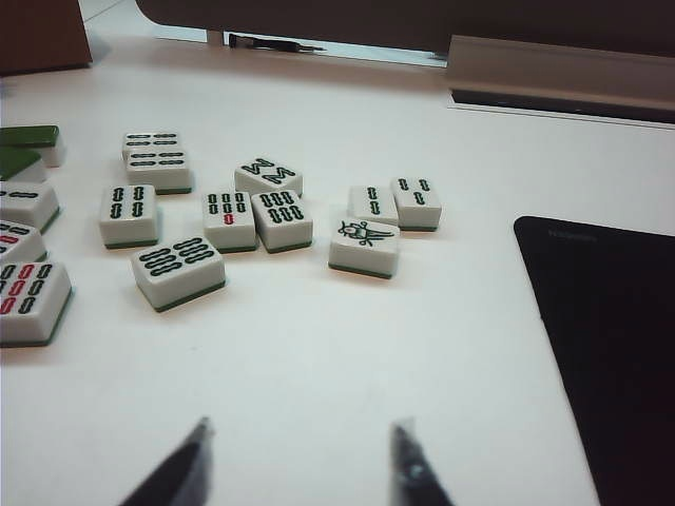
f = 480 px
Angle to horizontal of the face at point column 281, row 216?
Around 2°
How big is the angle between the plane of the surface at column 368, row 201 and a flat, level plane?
Around 0°
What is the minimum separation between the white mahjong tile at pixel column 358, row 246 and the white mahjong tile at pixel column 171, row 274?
Around 7 centimetres
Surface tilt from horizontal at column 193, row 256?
Around 1°
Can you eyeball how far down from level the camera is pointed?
Around 38°
